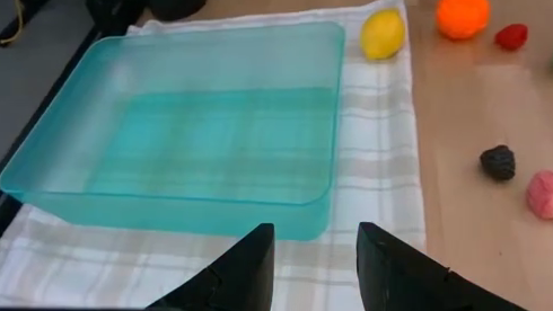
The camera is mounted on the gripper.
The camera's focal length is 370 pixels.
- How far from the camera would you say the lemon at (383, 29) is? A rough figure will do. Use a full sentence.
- In camera coordinates, the lemon at (383, 29) has a depth of 35 cm.
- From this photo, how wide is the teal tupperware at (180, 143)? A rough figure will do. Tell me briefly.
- Measured across, the teal tupperware at (180, 143) comes to 26 cm.
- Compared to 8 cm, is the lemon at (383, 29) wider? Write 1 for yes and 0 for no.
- 0
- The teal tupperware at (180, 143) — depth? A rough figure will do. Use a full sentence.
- In this image, the depth of the teal tupperware at (180, 143) is roughly 36 cm.
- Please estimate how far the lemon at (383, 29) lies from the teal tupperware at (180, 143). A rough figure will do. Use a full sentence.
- The teal tupperware at (180, 143) lies at a distance from the lemon at (383, 29) of about 23 cm.
